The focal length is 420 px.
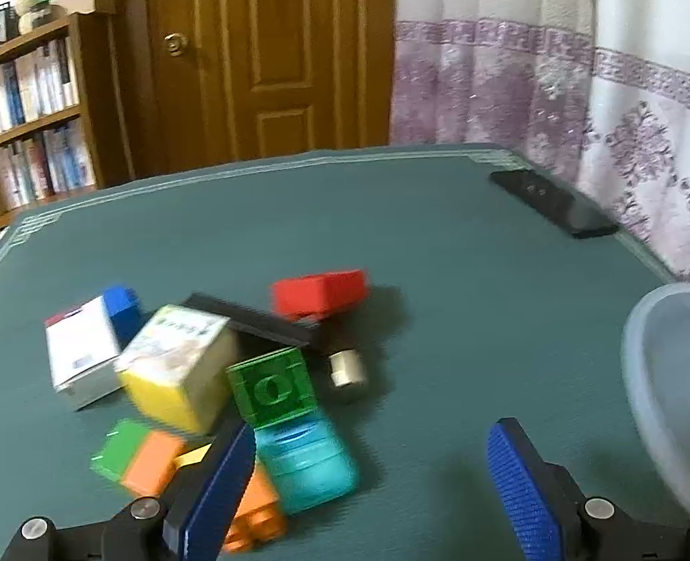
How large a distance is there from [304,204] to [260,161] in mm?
162

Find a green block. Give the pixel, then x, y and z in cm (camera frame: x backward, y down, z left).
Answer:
[274, 387], at (-19.1, 5.0, 3.4)

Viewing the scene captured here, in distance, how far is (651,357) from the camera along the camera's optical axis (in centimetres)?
23.2

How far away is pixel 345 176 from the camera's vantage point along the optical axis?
0.495m

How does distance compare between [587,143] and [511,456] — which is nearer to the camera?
[511,456]

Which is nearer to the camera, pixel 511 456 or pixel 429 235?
pixel 511 456

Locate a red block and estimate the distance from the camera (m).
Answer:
(318, 293), 0.228 m

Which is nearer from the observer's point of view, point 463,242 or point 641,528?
point 641,528

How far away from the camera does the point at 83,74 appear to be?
826mm

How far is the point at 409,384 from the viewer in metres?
0.232

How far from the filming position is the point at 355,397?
0.733ft

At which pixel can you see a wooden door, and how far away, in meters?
(268, 3), 1.025 meters

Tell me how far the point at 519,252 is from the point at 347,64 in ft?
3.491

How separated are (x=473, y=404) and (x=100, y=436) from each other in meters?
0.219

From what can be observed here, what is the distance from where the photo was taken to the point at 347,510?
0.559ft

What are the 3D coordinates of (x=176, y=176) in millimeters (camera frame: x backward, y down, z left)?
(-525, -145, 231)

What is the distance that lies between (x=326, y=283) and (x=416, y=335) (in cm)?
7.4

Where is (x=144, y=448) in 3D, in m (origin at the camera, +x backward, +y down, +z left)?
(-0.164, 0.075, 0.094)

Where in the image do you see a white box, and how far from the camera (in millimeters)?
(83, 350), 221 millimeters

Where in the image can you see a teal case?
(308, 465)

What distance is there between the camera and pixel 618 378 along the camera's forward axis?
0.224 meters

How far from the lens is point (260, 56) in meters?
1.111

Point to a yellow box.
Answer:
(177, 364)
